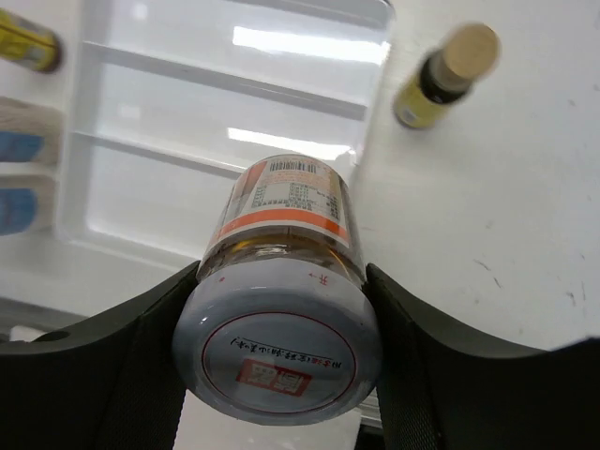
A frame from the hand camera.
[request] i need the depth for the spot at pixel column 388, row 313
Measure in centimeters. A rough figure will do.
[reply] 10 centimeters.
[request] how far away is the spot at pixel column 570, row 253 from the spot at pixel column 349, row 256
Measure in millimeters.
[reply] 324 millimeters.
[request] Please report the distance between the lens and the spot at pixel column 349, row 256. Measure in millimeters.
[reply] 114 millimeters.
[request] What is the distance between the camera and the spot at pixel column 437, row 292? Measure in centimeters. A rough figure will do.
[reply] 36 centimeters.
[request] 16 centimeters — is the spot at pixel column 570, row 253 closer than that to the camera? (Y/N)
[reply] N.
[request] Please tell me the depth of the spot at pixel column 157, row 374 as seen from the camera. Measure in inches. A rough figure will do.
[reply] 4 inches.
